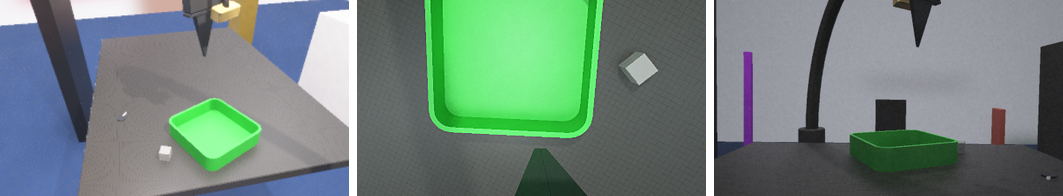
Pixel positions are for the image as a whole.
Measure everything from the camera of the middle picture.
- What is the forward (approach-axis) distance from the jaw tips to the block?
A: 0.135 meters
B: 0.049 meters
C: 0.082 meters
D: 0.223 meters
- D: 0.223 meters
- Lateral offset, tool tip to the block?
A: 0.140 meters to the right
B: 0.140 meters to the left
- A: 0.140 meters to the right
